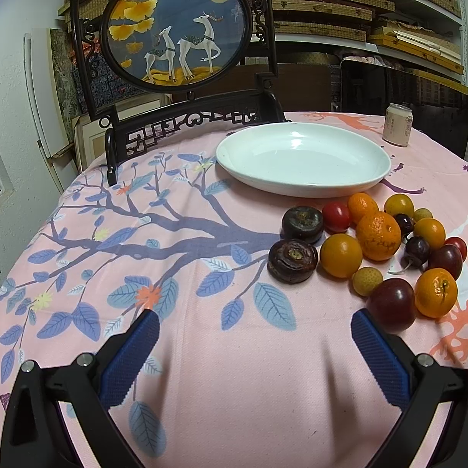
Operator: In the camera image, which way should you move to go from the dark purple fruit near (293, 260) toward the orange near (436, 289), right or left?
[1] right
[2] left
Robot: [1] right
Operator: Is the orange near (436, 289) less or more of a hazard to an arm working on the right side of the view than to one on the left?
[1] more
[2] less
Robot: [1] more
